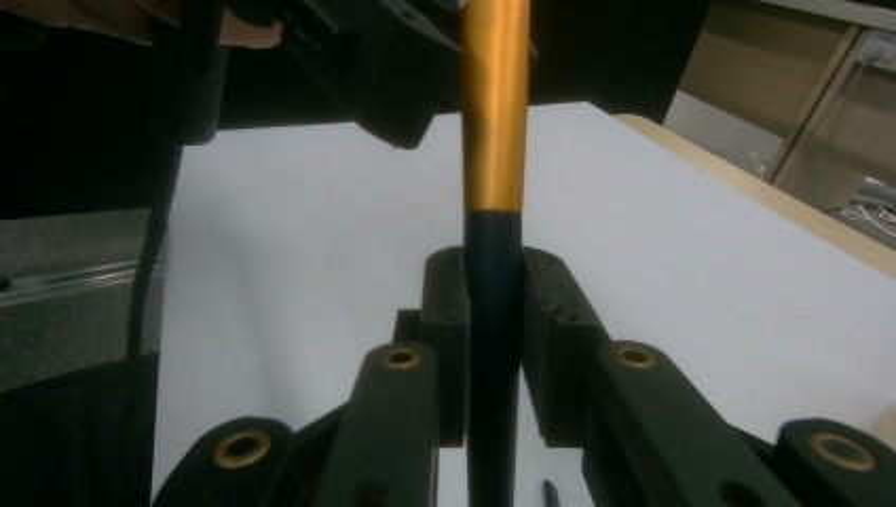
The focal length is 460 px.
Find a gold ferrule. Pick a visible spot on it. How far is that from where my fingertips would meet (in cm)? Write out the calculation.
Where the fingertips would meet: pixel (483, 280), depth ≈ 11.2 cm
Gold ferrule: pixel (493, 117), depth ≈ 8.7 cm
Forward = object depth - fingertip depth = 8.7 - 11.2 = -2.5 cm
Right of the fingertips ≈ 0.0 cm
Down from the fingertips ≈ -3.2 cm
Straight-line distance = sqrt(forward^2 + right^2 + down^2) = sqrt((-2.5)^2 + 0.0^2 + (-3.2)^2) = 4.1 cm
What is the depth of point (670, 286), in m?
0.32
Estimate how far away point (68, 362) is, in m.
0.97
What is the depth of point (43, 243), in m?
1.22
